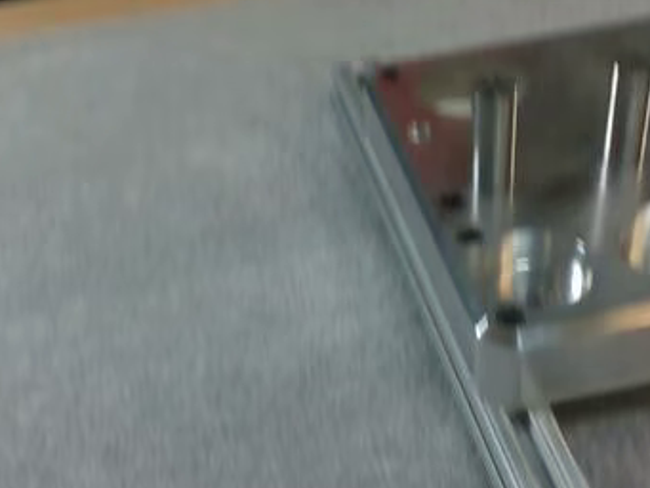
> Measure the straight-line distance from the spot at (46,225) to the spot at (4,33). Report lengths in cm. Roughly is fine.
The distance is about 19cm.
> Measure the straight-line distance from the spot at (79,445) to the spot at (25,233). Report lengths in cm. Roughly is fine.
The distance is about 14cm.
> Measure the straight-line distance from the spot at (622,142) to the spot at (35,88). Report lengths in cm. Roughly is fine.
The distance is about 33cm.
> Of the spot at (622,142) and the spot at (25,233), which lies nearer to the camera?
The spot at (622,142) is closer to the camera.
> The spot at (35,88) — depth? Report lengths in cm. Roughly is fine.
It's about 64cm away.
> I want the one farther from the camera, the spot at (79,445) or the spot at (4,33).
The spot at (4,33), by depth.
